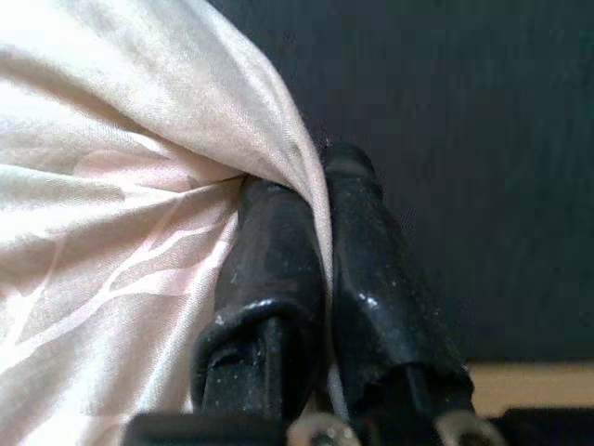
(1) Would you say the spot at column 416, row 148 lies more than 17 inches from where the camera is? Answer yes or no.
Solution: No.
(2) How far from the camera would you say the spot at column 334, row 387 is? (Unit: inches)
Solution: 2.5 inches.
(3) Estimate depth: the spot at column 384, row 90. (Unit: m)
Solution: Looks like 0.194 metres.
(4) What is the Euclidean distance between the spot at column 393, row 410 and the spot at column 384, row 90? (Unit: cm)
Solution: Straight line: 16.5 centimetres.
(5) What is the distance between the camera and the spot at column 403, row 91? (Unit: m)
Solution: 0.190 metres or so.
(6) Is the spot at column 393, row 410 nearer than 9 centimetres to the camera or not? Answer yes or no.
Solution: Yes.
